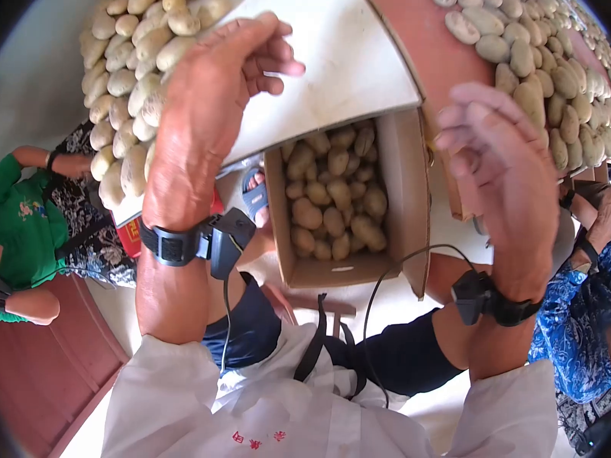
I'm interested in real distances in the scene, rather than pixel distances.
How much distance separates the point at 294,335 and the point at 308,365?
6.6 centimetres

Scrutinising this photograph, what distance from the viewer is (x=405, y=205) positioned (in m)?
0.44

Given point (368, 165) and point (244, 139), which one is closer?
point (244, 139)

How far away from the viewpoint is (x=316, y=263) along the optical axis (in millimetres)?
633

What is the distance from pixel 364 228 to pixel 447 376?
387 millimetres

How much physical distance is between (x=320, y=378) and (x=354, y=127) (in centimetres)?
57.3

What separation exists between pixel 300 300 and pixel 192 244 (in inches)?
25.11

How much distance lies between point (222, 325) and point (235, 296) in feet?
0.16

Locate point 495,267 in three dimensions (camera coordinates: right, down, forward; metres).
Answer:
(0.173, 0.034, 0.159)

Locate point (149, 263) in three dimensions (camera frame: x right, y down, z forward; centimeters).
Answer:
(-14.2, 3.1, 17.8)

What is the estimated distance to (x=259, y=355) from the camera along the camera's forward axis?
34.7 cm

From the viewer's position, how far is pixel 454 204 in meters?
0.31

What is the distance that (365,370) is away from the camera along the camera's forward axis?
0.36 meters

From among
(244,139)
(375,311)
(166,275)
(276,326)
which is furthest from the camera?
(375,311)

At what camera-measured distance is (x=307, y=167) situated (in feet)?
1.88

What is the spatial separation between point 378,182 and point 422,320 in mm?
373

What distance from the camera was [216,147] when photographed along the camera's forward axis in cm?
15.5

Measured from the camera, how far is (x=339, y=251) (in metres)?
0.62

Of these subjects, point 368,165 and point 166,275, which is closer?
point 166,275

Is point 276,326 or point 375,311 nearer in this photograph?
point 276,326

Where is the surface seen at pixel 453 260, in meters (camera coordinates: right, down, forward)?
(0.283, 0.060, 0.383)

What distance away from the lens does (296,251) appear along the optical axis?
0.67m

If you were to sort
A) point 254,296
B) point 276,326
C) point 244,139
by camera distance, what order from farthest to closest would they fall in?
point 276,326 → point 254,296 → point 244,139
